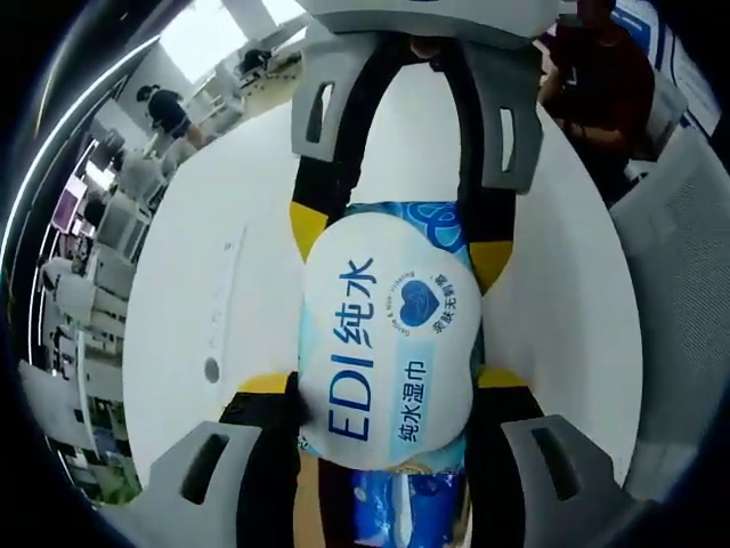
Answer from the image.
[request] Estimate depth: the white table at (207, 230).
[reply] Roughly 16.1 in.
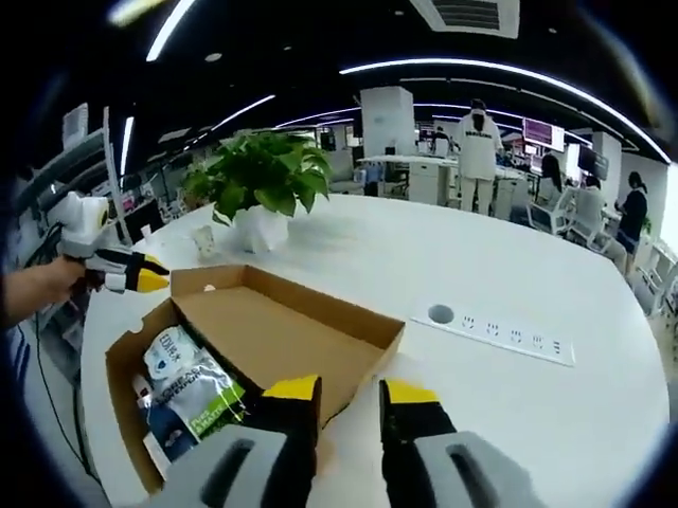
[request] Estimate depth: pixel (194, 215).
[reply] Roughly 44.5 in.
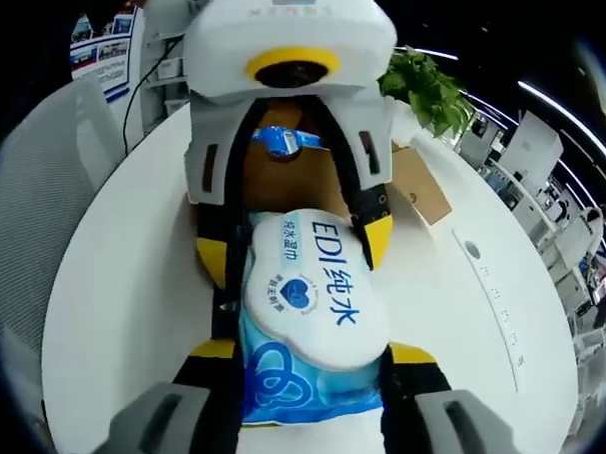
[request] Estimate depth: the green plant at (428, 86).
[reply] Roughly 15.7 in.
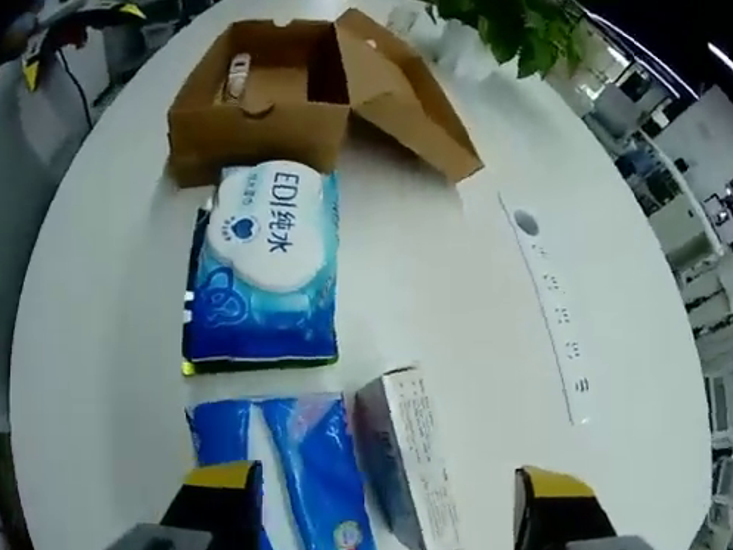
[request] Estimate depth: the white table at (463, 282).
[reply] Roughly 11.3 in.
